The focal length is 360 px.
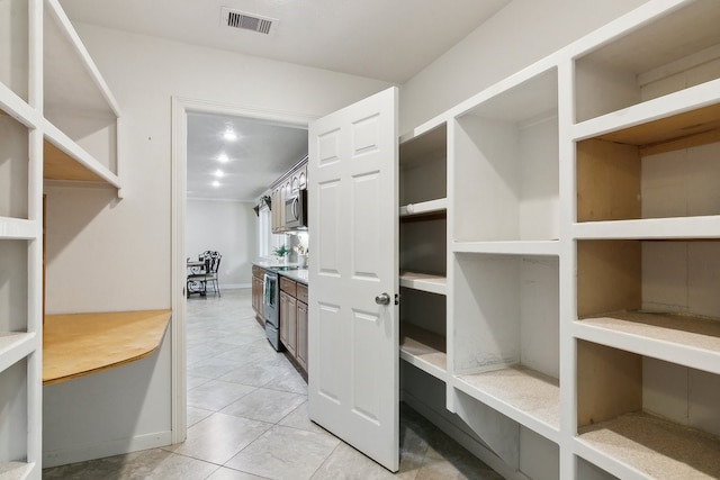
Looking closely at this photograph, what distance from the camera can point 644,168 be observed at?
1.31 meters

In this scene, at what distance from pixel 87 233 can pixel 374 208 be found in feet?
5.69

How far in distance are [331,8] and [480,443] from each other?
2.64 m

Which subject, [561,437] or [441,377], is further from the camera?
[441,377]

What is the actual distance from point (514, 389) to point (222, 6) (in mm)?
2421

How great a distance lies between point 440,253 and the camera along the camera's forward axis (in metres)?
2.46

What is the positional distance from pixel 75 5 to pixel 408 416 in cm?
331

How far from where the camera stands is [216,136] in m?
4.39

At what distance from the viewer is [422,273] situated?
2494 mm

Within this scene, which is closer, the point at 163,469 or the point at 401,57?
the point at 163,469

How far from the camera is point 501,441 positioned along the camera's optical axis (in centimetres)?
179

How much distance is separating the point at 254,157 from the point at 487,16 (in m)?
4.17

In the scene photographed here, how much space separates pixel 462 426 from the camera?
7.40 feet

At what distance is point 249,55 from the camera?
2.49 m

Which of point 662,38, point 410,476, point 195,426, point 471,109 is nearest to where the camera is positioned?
point 662,38

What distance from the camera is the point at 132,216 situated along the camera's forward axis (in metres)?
2.25

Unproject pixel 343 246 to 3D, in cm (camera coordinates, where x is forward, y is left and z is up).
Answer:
(229, 10, -4)

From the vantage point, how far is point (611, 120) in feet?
3.42

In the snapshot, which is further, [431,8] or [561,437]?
[431,8]

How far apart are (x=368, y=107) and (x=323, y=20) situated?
1.83 feet

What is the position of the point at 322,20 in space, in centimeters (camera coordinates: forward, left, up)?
(210, 22, 128)

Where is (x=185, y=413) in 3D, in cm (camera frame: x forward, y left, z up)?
(232, 113, -112)

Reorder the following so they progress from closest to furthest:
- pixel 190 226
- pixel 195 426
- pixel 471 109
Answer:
pixel 471 109 < pixel 195 426 < pixel 190 226
